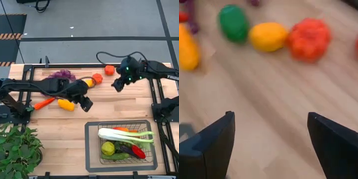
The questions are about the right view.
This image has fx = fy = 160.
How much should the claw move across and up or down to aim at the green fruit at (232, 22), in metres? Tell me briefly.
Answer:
Shift it 0.063 m to the left and 0.071 m up.
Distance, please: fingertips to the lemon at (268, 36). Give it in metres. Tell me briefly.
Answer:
About 0.226 m from the lemon at (268, 36).
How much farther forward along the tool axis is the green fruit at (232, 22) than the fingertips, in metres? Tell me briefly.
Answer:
It's 0.254 m.
